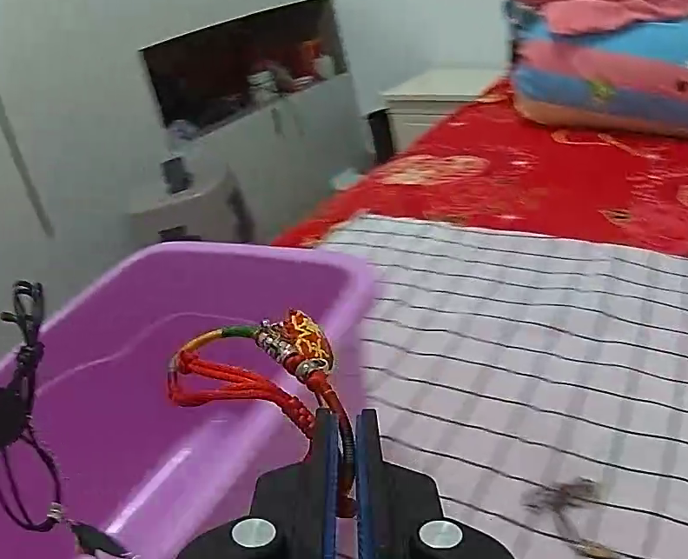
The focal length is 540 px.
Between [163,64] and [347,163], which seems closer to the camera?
[163,64]

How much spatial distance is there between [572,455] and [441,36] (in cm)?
200.5

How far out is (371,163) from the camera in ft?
8.324

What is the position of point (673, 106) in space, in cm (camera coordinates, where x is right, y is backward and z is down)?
(64.8, -87.1, -34.9)

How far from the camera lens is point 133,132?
1.589m

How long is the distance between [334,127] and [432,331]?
1.931 m

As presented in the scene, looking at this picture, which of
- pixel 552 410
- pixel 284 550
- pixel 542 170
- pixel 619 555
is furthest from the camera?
pixel 542 170

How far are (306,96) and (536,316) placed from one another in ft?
6.096

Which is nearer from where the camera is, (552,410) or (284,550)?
(284,550)

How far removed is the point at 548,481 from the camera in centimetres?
38.0

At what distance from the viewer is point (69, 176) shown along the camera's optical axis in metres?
1.446

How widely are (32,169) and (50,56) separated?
34.2cm

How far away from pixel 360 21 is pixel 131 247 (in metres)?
1.400

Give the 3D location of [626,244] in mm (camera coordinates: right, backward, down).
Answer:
(382, -652, -51)

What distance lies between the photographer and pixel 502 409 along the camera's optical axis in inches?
17.94

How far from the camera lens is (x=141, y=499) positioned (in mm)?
443

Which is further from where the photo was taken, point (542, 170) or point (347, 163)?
point (347, 163)

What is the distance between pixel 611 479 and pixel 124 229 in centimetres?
160.5

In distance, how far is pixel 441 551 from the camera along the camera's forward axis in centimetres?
7.1

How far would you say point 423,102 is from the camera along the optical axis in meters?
1.789

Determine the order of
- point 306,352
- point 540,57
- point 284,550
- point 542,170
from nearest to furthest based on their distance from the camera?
point 284,550, point 306,352, point 542,170, point 540,57

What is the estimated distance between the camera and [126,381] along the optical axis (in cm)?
44.6

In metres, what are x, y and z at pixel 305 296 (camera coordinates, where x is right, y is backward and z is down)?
(-0.028, -0.391, 0.013)
